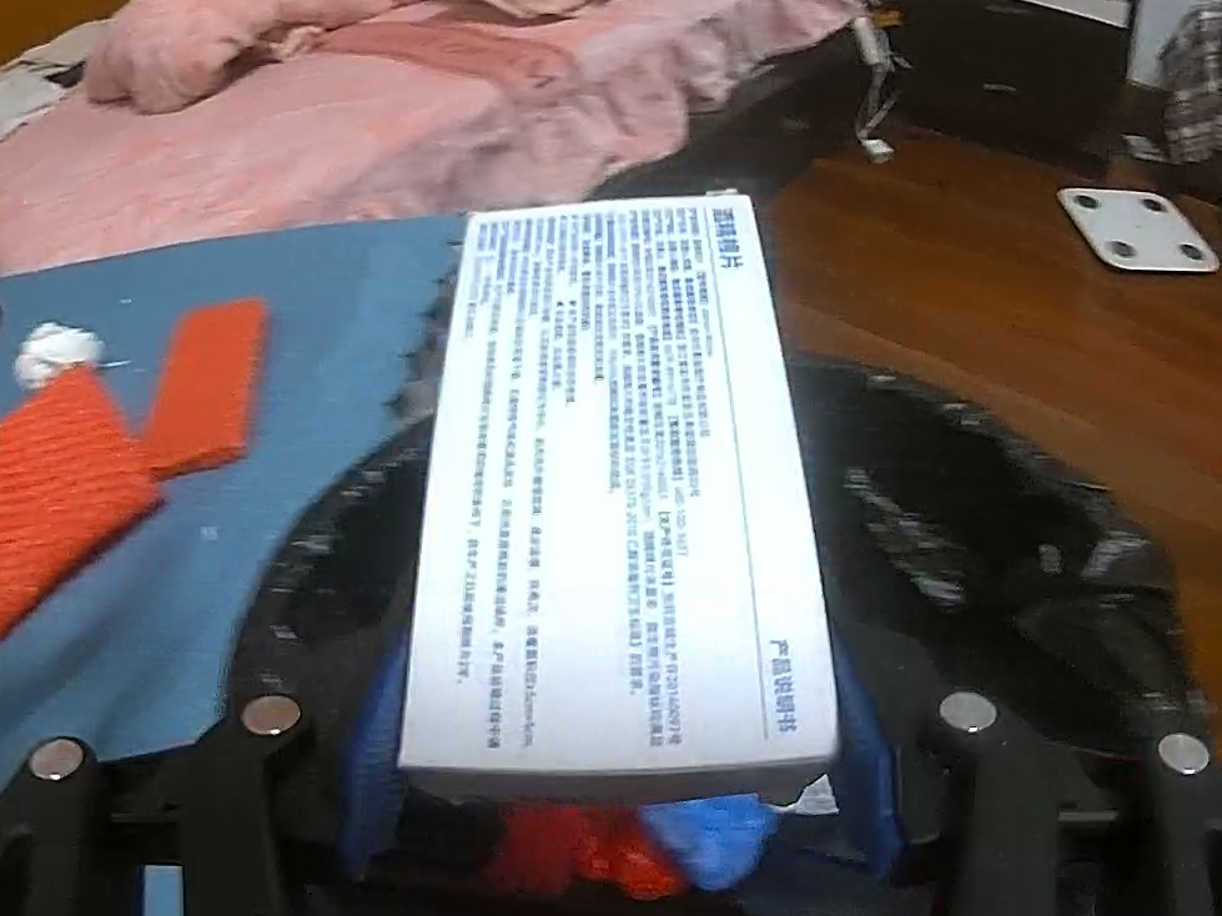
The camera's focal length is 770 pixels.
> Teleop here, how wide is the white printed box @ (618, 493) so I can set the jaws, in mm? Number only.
53
